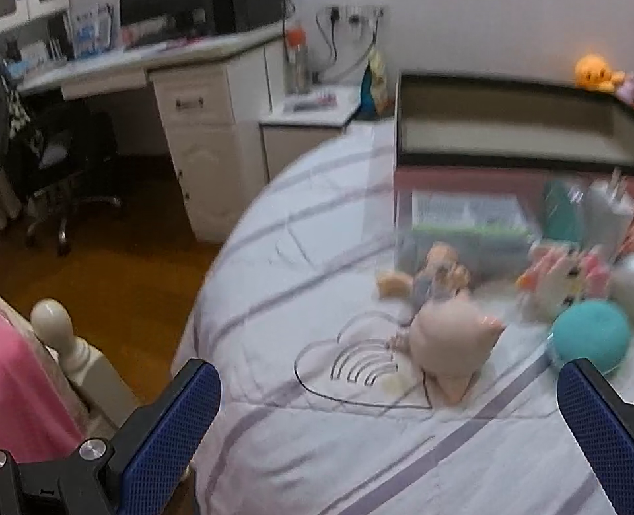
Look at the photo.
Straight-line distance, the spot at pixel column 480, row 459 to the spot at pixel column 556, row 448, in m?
roughly 0.035m
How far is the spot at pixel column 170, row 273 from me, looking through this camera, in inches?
roughly 55.2in
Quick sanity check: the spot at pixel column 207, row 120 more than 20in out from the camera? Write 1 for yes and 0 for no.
1
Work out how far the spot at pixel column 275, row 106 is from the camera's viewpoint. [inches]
roughly 53.9in
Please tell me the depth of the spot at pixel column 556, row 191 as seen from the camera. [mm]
roughly 215mm
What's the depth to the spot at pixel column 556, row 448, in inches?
roughly 5.4in
